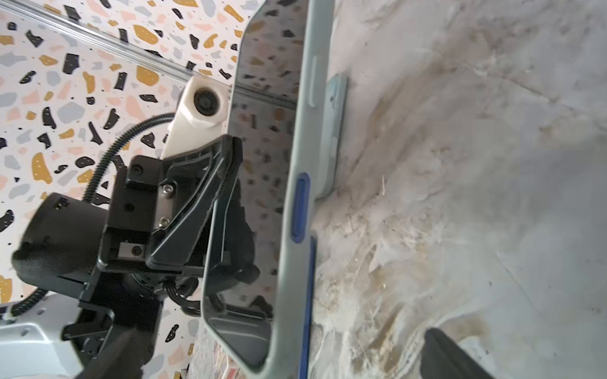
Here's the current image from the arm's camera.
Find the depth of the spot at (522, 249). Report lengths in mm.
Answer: 159mm
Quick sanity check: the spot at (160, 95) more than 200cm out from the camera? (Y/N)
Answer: N
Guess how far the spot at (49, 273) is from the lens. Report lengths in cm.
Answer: 21.6cm
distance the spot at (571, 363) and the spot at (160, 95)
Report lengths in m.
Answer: 0.941m
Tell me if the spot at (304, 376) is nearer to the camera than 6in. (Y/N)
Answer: N
